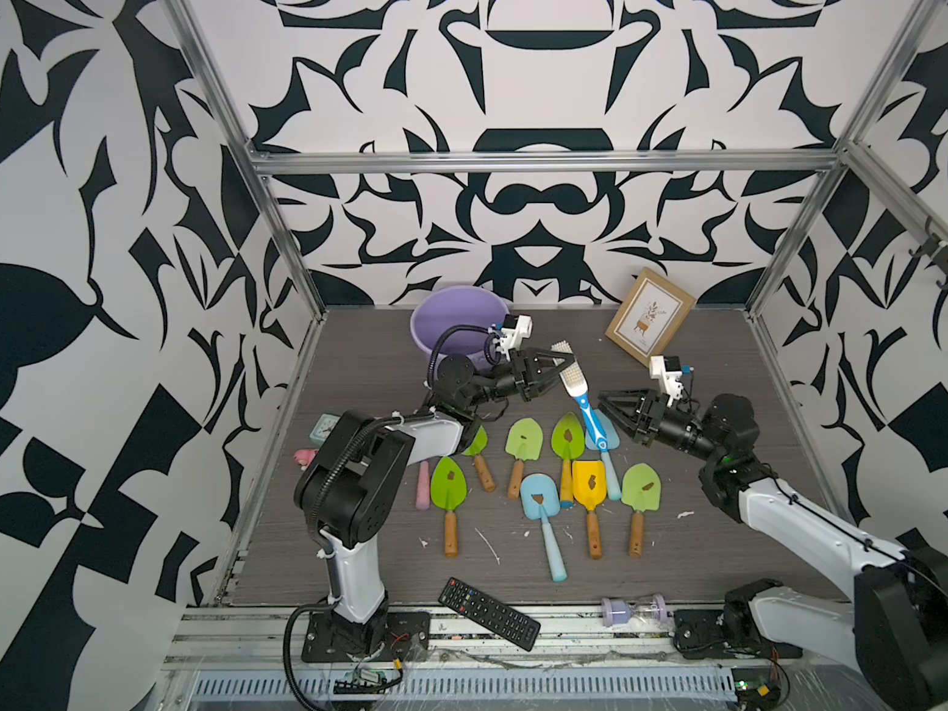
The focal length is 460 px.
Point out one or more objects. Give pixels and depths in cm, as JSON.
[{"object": "black remote control", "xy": [497, 617], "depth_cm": 75.8}, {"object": "purple sand timer", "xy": [613, 611], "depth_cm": 74.9}, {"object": "green trowel yellow handle", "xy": [567, 434], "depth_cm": 98.8}, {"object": "yellow scoop trowel", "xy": [589, 478], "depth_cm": 92.4}, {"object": "wooden picture frame", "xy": [655, 311], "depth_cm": 108.3}]
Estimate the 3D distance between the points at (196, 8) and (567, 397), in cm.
88.1
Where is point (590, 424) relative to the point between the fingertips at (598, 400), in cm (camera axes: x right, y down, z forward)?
-1.5, 3.8, -0.7
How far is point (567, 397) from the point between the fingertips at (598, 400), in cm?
5.2
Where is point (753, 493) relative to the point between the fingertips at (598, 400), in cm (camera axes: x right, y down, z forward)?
17.1, 10.5, -15.9
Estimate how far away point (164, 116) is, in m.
0.733
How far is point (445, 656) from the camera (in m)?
0.737
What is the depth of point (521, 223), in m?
1.073
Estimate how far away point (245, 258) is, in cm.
95.7
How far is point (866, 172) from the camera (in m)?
0.843
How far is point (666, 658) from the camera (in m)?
0.736
